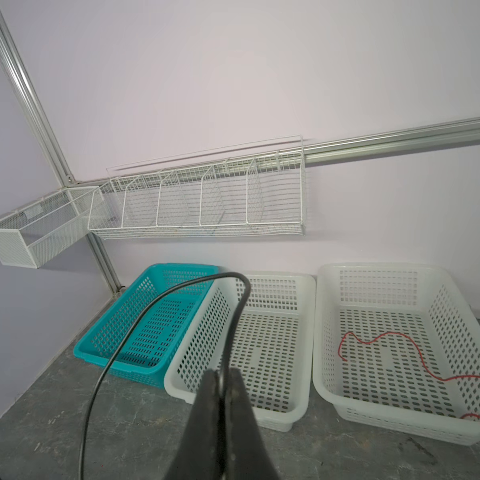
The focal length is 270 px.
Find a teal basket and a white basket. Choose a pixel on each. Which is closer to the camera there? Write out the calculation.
Teal basket: at (107, 331), depth ~ 71.9 cm
White basket: at (379, 389), depth ~ 50.4 cm
Compare the depths: 50.4 < 71.9
Closer to the camera: white basket
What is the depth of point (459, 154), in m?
0.508
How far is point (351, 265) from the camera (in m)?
0.667
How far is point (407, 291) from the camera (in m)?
0.630
